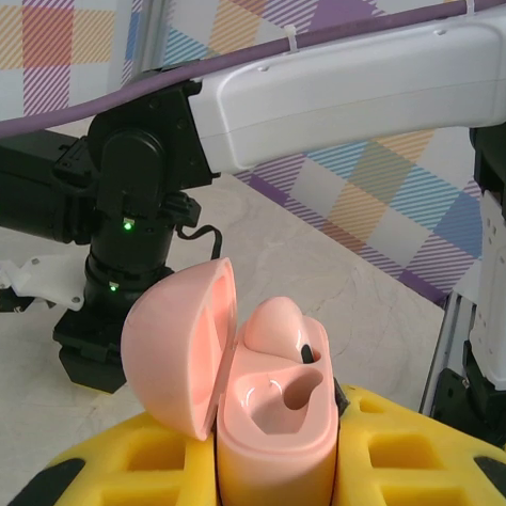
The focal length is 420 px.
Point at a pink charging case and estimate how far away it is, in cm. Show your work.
Location: (275, 424)
Endpoints: (163, 280), (331, 489)
Size in the image = √((331 - 163)² + (489 - 280)²) = 268 px
Real size ≈ 4.4 cm
Distance from the camera = focal length × real size / size in the image = 420 × 4.4 / 268 = 6.9 cm
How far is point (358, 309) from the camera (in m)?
0.618
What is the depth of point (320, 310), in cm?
58.5
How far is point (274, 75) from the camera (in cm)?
22.3
